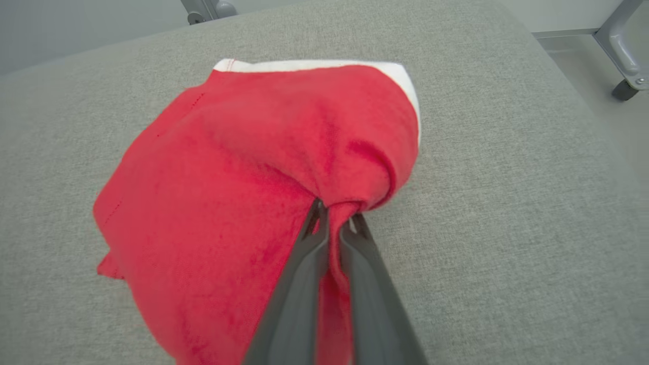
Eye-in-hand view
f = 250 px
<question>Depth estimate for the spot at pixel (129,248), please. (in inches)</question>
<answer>5 in or so.</answer>
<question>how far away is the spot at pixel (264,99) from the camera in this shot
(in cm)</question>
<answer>Its depth is about 13 cm.</answer>
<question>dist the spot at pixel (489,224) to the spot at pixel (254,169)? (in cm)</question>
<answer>Somewhere around 14 cm.</answer>
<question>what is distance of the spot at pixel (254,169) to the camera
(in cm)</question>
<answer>It's 12 cm away.</answer>
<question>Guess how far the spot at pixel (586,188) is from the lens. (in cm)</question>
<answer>Roughly 16 cm.</answer>
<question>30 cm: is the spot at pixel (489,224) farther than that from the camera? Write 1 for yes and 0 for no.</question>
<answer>0</answer>
